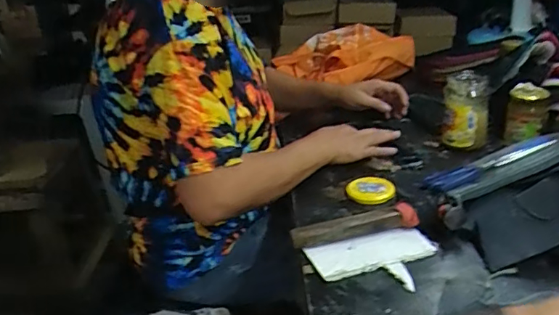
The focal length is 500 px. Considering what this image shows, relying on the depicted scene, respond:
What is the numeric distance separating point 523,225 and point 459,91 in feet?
0.95

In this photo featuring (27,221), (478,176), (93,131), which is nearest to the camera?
(478,176)

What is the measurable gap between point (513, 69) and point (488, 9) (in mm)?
961

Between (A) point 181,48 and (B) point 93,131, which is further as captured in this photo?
(B) point 93,131

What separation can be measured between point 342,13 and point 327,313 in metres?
1.15

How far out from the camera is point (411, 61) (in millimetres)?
1213

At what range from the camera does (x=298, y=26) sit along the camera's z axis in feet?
5.35

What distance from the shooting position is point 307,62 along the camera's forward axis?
1.21 m

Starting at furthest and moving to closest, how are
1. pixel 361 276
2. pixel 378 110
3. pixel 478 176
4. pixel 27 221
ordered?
1. pixel 27 221
2. pixel 378 110
3. pixel 478 176
4. pixel 361 276

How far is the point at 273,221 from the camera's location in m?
0.84

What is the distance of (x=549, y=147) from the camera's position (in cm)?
66.8

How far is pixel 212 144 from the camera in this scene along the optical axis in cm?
69.2

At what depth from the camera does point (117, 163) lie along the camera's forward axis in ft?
2.87

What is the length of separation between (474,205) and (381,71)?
572 millimetres

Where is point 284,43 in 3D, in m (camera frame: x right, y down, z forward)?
(0.016, -0.391, 1.712)

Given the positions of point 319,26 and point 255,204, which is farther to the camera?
point 319,26

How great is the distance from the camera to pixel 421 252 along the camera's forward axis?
621 mm

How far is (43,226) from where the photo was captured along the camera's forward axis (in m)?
1.57

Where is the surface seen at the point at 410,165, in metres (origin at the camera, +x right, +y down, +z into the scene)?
(0.220, 0.014, 0.841)

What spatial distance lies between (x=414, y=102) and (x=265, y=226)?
431mm

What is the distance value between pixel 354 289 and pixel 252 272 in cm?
29.9

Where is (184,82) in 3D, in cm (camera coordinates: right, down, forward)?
(-13.2, -10.5, 70.1)

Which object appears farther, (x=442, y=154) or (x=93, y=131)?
(x=93, y=131)
